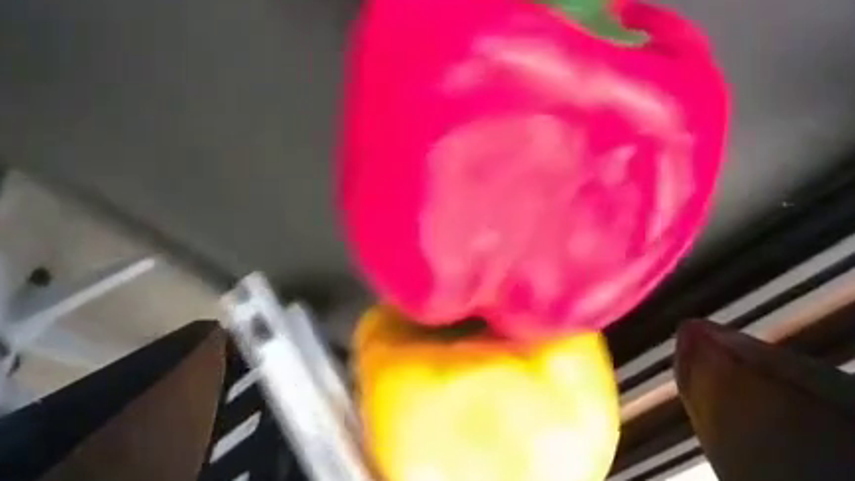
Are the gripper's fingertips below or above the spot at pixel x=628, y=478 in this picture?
Above.
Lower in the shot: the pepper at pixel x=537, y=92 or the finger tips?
The finger tips.
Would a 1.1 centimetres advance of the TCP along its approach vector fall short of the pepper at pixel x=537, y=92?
Yes.
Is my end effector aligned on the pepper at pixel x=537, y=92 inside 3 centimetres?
No.
